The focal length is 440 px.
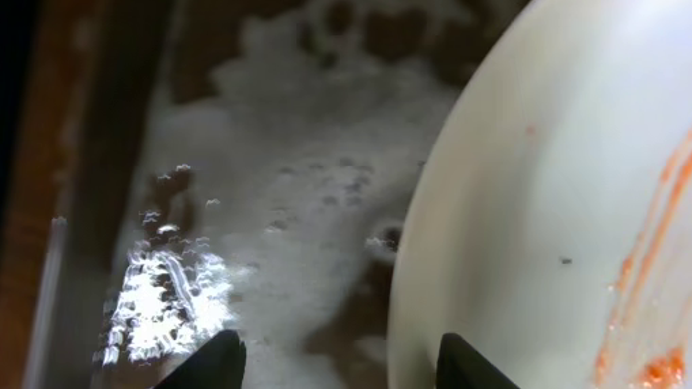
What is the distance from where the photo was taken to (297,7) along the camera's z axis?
11.4cm

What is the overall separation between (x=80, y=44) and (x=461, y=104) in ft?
0.41

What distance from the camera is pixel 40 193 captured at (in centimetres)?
15.4

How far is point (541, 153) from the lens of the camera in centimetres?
9.4

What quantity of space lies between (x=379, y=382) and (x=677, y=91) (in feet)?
0.30

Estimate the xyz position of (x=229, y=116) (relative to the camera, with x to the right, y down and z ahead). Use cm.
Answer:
(-3.3, -2.2, 12.3)

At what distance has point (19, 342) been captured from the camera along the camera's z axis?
0.16m

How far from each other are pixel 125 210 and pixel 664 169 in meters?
0.14

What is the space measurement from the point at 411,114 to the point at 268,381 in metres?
0.08

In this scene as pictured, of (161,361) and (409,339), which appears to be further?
(161,361)

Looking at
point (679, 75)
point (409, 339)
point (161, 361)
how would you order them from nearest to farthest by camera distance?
point (679, 75) → point (409, 339) → point (161, 361)

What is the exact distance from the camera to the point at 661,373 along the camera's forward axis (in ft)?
0.30

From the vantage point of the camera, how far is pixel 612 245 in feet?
0.30

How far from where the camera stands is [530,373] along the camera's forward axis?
0.10 metres

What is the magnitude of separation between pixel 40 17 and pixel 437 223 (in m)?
0.15

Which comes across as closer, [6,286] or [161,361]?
[161,361]

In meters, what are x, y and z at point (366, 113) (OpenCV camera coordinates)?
(0.005, -0.020, 0.110)

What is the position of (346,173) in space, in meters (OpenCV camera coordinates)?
(0.000, -0.005, 0.113)

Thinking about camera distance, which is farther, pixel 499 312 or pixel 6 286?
pixel 6 286

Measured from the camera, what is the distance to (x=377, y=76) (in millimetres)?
109

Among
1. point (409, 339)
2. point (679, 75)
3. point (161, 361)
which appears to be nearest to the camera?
point (679, 75)

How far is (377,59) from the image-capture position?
0.355ft

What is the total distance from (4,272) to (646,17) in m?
0.21
